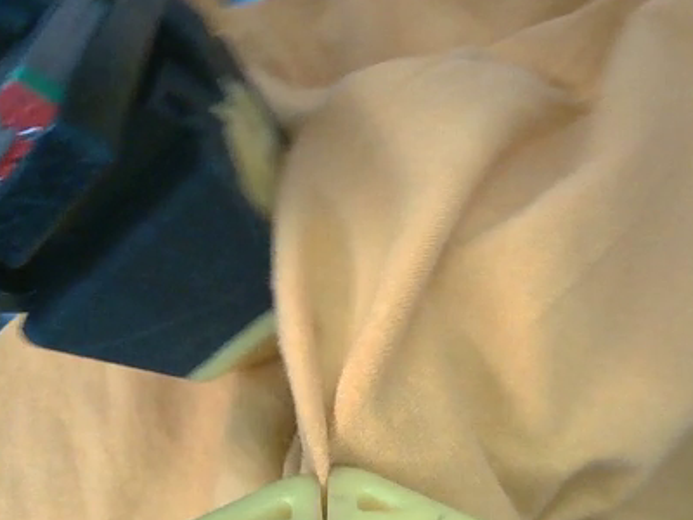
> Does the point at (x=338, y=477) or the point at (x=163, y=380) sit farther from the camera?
Farther: the point at (x=163, y=380)
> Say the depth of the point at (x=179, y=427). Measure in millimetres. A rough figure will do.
The depth is 196 millimetres.
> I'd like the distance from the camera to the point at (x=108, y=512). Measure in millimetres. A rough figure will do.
Close to 192 millimetres.
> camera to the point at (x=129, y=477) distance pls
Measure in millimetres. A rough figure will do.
194 millimetres from the camera.
